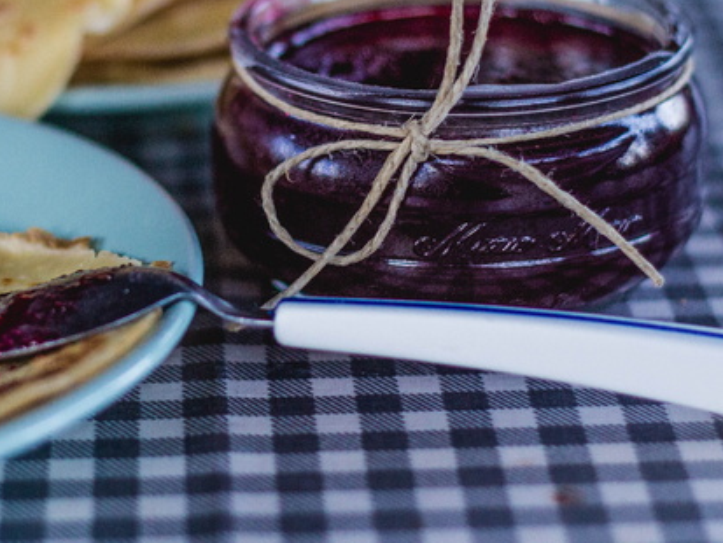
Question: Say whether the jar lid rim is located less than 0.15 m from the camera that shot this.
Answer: no

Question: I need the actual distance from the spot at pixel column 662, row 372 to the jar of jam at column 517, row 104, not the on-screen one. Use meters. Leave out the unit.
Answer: 0.050

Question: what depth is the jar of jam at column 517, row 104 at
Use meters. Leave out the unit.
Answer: 0.331

